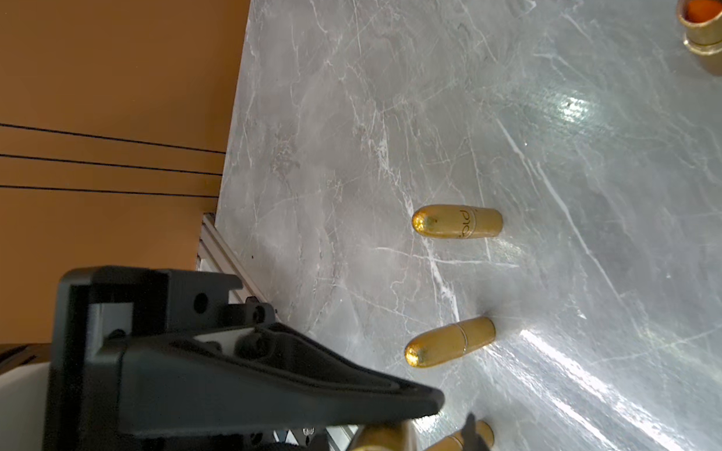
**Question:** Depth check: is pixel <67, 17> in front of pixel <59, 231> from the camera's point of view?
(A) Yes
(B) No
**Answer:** (A) Yes

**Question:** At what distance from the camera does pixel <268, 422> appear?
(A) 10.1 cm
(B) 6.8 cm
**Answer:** (A) 10.1 cm

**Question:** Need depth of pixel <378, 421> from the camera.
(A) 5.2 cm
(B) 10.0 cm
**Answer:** (B) 10.0 cm

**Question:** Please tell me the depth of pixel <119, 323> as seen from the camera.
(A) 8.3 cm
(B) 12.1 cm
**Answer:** (B) 12.1 cm

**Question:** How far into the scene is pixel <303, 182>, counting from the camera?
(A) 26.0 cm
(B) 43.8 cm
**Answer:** (B) 43.8 cm

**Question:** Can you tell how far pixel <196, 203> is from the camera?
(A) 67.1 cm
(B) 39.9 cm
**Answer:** (A) 67.1 cm

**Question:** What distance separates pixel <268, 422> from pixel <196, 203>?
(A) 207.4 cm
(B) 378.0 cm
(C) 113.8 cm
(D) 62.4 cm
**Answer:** (D) 62.4 cm

